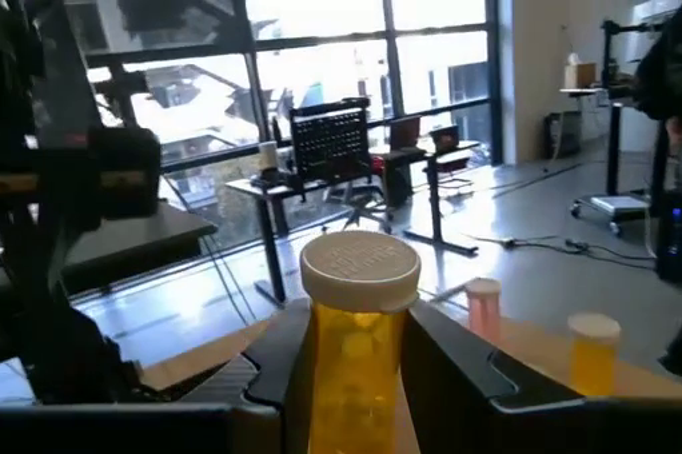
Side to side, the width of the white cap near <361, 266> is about 1.0 in.
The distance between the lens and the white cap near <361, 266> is 3.7 in.
